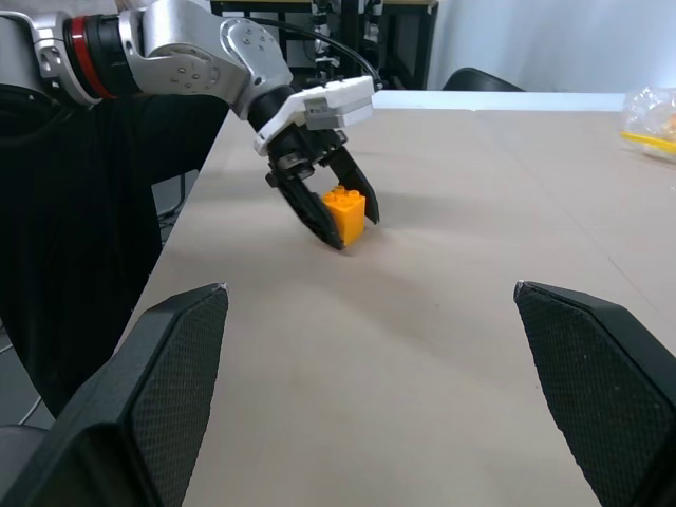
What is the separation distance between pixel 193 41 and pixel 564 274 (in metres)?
0.325

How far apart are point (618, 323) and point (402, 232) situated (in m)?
0.293

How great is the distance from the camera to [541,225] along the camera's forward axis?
382mm

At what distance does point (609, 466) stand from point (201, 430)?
7.3 cm

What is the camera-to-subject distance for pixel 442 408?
22.3 centimetres

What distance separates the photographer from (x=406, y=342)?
0.262 meters

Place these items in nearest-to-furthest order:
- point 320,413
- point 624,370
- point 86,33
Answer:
point 624,370 < point 320,413 < point 86,33

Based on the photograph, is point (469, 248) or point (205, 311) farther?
point (469, 248)

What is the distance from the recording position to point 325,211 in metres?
0.329

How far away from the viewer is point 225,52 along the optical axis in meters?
0.307

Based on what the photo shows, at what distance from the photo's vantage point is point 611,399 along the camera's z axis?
69 mm

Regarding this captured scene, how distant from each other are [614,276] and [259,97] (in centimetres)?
31.0

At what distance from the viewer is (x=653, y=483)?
0.205ft

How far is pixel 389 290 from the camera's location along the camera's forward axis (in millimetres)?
302

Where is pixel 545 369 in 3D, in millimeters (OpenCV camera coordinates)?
(46, 25, 89)

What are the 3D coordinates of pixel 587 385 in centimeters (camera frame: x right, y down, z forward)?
(4.6, 2.4, 7.5)

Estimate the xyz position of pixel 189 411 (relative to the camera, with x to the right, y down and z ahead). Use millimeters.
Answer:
(-26, 29, 76)

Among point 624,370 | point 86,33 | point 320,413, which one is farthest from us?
point 86,33

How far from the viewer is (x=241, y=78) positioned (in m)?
0.319

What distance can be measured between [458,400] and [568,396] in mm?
156

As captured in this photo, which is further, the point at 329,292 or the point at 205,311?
the point at 329,292

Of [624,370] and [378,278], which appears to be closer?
[624,370]

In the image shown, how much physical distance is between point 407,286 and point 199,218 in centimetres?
19.9
